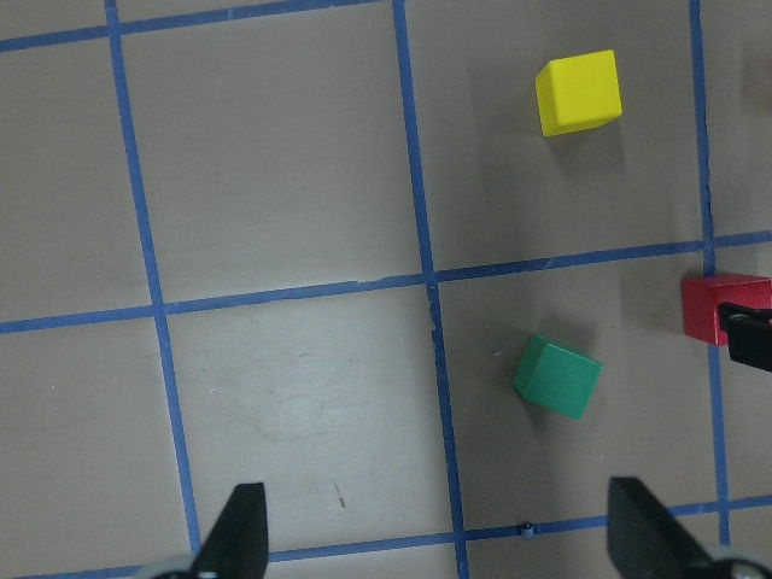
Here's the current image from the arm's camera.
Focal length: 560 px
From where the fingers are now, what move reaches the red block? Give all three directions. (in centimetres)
24.2 cm right; 2.4 cm up; 29.5 cm forward
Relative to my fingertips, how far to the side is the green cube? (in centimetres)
12.3 cm right
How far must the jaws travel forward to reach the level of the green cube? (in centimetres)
~28.9 cm
